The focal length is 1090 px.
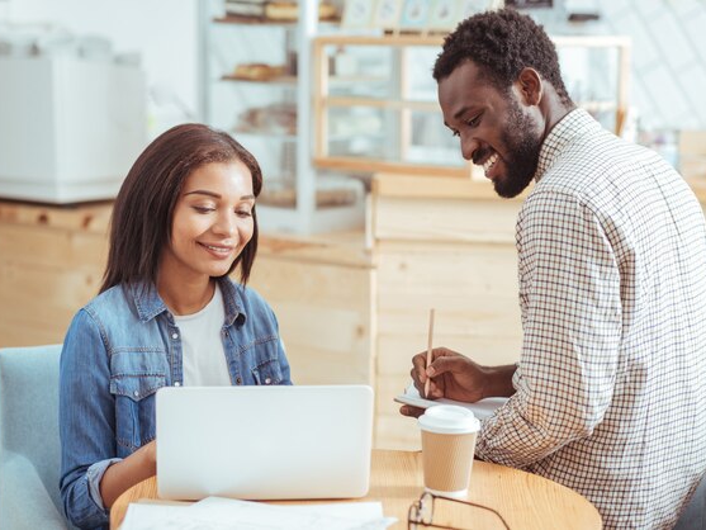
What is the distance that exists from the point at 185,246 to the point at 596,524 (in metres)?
0.78

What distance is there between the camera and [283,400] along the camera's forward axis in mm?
1405

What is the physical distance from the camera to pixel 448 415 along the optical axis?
1502mm

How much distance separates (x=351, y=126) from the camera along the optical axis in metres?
3.33

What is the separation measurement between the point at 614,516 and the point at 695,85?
2814 mm

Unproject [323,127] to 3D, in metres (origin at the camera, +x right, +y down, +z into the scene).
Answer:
(-0.09, -0.42, 3.28)

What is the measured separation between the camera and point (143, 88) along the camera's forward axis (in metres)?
3.79

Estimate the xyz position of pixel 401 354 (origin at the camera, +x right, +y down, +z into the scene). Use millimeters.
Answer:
(135, 251, 3062)

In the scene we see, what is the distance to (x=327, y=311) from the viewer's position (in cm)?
315

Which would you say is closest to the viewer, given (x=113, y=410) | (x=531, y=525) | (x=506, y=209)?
(x=531, y=525)

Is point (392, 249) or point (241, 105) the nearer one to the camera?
point (392, 249)

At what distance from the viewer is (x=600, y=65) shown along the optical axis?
3097mm

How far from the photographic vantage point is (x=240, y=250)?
6.11 feet

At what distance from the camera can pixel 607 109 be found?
10.4 feet

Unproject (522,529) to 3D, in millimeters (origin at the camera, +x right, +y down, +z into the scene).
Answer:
(221, 343, 1415)

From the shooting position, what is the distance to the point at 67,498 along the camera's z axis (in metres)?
1.70

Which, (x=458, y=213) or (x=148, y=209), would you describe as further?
(x=458, y=213)

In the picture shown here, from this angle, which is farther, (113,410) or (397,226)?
(397,226)

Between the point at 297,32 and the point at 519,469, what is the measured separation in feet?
6.51

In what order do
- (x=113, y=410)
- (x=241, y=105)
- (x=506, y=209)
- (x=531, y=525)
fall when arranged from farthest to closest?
(x=241, y=105), (x=506, y=209), (x=113, y=410), (x=531, y=525)

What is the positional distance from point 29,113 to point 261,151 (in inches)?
30.9

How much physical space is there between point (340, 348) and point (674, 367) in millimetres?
1566

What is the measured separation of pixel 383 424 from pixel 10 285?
57.2 inches
